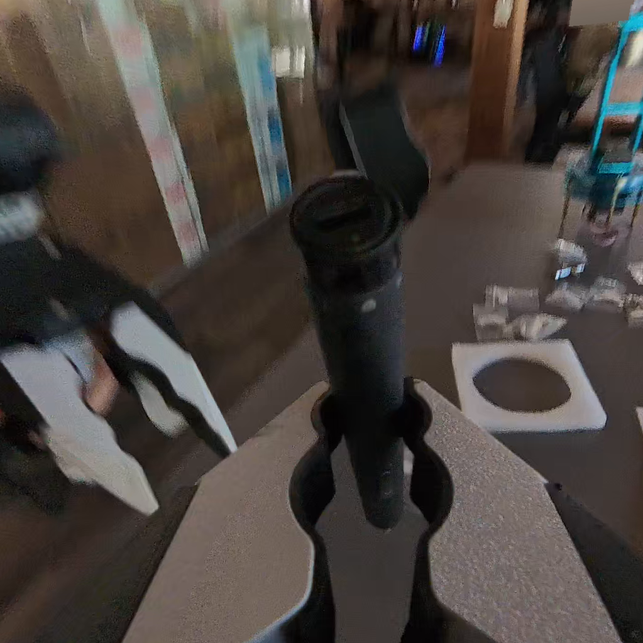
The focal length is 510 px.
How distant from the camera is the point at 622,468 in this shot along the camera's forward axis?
351mm

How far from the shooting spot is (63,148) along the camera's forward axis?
107.70 inches

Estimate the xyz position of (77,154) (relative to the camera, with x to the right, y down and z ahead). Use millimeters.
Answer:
(-1123, -727, 2795)

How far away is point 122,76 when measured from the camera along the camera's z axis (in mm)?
2973

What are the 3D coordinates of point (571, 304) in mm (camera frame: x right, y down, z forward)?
(286, -14, 558)

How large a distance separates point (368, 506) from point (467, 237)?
0.652 meters

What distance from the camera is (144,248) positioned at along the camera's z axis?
10.439 feet

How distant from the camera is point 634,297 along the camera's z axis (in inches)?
21.73

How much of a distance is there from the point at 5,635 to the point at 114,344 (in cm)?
164.0

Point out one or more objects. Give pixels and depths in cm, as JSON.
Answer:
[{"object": "black electric screwdriver", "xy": [360, 346], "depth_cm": 10.3}]

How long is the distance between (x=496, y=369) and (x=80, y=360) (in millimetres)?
354

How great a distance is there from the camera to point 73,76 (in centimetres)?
275.1

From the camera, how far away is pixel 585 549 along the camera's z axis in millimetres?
70

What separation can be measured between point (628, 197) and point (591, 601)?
2.518ft

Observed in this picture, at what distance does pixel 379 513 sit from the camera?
150mm
